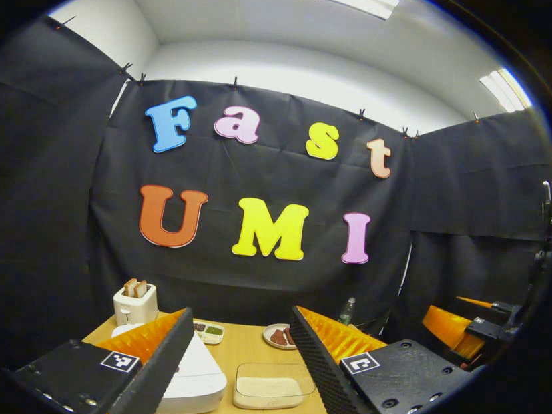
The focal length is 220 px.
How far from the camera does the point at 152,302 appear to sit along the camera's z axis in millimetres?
609

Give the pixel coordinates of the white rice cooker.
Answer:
[197, 384]

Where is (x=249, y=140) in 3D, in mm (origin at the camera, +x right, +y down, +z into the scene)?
(-120, -363, 971)

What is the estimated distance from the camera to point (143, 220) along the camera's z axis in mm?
813

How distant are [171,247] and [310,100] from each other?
1113mm

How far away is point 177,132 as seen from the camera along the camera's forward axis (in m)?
0.901

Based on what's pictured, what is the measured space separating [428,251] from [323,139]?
2.771 ft

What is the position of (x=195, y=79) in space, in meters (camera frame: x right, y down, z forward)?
(-0.422, -0.834, 0.945)

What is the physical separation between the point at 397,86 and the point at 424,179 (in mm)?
805

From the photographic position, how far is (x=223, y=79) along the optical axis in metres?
0.992

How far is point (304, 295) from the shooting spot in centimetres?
94.0

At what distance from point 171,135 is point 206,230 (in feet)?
1.804

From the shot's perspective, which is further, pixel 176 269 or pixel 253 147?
pixel 253 147

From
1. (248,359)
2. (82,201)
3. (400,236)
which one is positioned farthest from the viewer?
(400,236)

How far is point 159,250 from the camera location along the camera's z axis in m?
0.814

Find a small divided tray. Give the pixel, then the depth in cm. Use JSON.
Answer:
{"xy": [209, 332], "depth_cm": 65.1}

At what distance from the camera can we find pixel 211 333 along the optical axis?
0.646 metres

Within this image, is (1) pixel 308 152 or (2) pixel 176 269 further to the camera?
(1) pixel 308 152

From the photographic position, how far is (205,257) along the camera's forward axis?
2.846 feet
